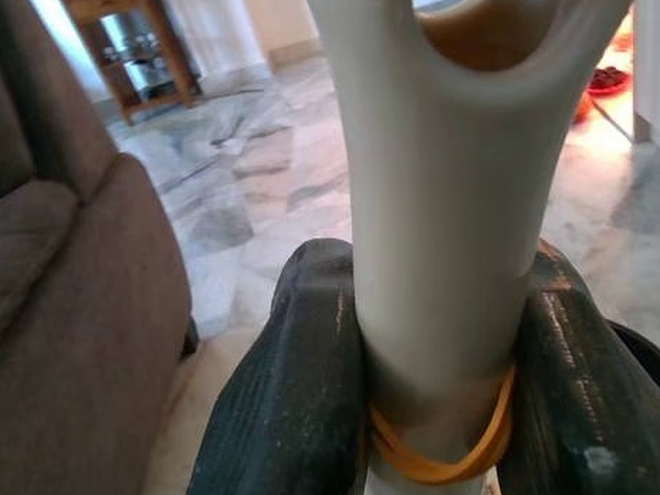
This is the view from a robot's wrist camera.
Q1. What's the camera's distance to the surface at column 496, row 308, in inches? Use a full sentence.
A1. The camera is separated from the surface at column 496, row 308 by 2.5 in.

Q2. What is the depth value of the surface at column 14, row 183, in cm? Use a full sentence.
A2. The z-distance from the camera to the surface at column 14, row 183 is 91.6 cm.

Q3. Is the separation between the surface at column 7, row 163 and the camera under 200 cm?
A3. Yes

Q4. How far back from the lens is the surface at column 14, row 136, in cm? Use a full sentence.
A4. The surface at column 14, row 136 has a depth from the camera of 91.6 cm.

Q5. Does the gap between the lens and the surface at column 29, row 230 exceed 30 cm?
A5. Yes

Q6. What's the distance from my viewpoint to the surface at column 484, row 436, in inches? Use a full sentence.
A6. The distance from the camera to the surface at column 484, row 436 is 2.8 in.

